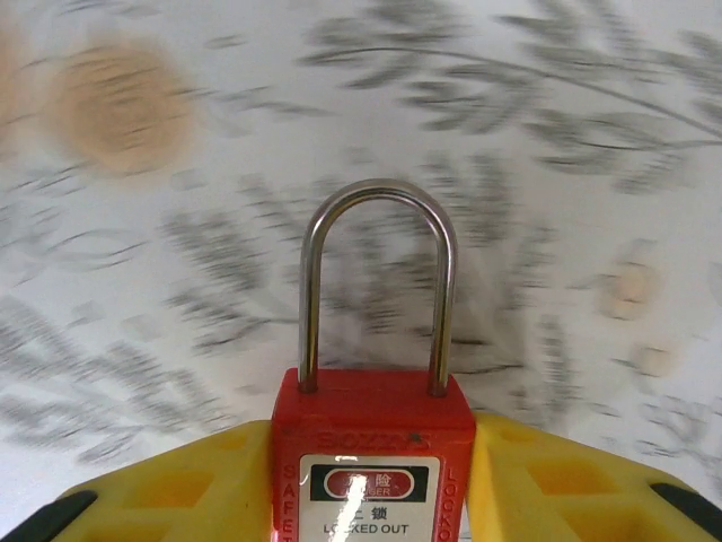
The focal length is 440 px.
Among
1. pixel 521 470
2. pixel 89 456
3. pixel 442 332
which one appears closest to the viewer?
pixel 521 470

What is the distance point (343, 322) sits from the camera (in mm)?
103

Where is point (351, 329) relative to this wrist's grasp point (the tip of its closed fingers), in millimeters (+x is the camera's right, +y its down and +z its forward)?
(-4, -22, 10)

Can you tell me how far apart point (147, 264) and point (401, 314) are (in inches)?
2.35

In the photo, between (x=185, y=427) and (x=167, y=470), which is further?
(x=185, y=427)

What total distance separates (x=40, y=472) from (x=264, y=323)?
0.237 ft

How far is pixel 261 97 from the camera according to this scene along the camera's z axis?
0.094 m

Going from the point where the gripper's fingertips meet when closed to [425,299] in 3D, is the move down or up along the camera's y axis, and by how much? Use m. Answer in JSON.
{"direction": "up", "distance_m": 0.029}

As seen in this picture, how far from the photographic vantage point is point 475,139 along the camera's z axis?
95mm

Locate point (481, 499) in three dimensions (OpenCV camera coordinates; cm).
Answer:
(2.0, 4.0, 7.7)

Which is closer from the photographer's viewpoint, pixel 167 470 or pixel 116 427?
pixel 167 470

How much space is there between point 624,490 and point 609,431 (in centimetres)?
5.2

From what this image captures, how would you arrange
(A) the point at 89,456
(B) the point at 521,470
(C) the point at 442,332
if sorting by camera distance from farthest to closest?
1. (A) the point at 89,456
2. (C) the point at 442,332
3. (B) the point at 521,470

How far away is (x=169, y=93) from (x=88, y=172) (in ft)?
0.084

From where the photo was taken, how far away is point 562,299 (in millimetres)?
101

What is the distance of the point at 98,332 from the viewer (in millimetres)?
104

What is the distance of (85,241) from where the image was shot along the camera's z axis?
0.328ft

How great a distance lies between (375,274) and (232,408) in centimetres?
4.8

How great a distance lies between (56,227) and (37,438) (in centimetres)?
5.5

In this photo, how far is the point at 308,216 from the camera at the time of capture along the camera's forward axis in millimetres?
98

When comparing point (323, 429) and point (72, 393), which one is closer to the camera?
point (323, 429)

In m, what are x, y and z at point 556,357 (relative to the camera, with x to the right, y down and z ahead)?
(0.045, 0.020, 0.104)

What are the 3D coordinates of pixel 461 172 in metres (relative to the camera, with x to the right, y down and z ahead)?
(0.021, -0.021, 0.096)

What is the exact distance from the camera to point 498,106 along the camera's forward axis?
0.093 metres

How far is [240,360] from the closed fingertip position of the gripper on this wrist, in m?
0.036

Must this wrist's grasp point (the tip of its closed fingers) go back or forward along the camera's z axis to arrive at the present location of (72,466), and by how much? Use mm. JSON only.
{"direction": "forward", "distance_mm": 18}

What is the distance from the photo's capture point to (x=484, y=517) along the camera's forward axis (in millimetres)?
74
